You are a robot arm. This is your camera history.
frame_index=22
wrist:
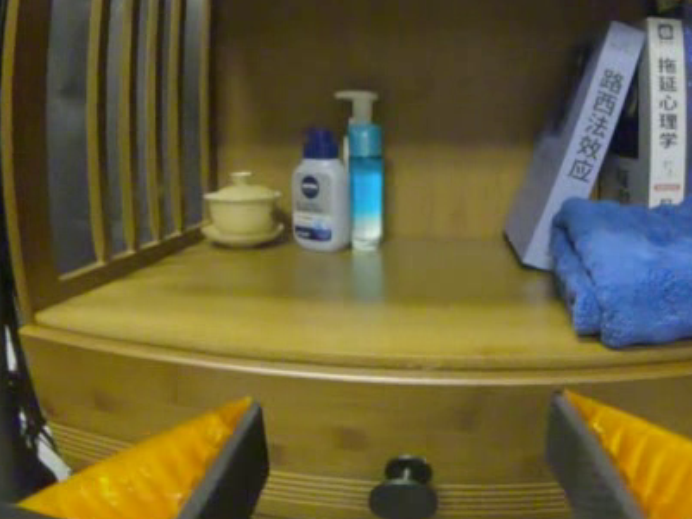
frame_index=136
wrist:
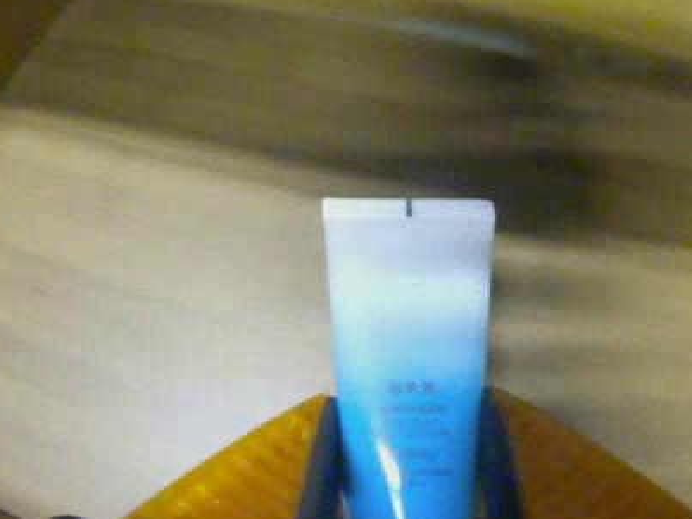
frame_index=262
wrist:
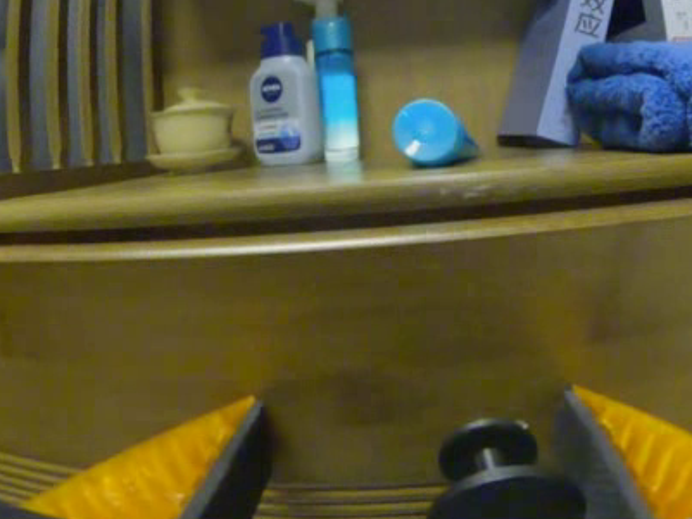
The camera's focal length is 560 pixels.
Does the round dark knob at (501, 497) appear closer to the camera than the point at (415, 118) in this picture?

yes

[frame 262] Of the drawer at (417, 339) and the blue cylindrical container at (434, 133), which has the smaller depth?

The drawer, I think.

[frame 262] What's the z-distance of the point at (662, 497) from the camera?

Depth: 9.0 centimetres.

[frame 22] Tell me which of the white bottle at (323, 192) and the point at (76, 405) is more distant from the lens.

The white bottle at (323, 192) is deeper.

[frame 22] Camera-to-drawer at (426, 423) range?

30.3 centimetres, roughly.

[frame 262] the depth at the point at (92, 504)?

Around 9.6 centimetres.

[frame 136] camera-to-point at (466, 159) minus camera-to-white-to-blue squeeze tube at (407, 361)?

8.8 centimetres, approximately.

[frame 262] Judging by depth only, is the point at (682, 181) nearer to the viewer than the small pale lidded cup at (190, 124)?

yes

